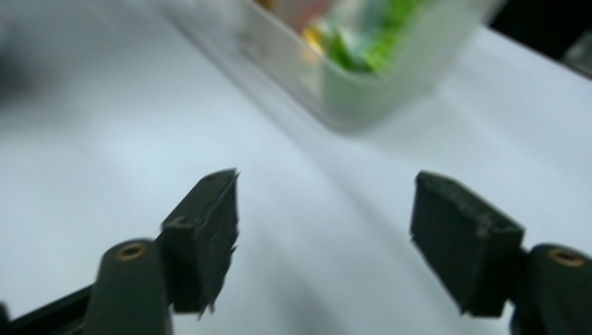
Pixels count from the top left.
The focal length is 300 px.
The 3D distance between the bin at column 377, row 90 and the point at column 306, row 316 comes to 12.9 cm.
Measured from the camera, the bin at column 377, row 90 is 18.1 cm away.
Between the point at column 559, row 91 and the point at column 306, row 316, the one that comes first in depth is the point at column 306, row 316.
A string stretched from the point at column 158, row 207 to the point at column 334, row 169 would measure 10.5 cm.
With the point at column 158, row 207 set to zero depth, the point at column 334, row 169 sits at 3.0 cm.
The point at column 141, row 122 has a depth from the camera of 19.9 cm.
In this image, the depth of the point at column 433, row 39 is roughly 18.0 cm.
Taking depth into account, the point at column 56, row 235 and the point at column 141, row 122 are 8.3 cm apart.
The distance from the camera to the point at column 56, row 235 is 14.7 cm.
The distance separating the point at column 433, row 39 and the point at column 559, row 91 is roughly 20.4 cm.
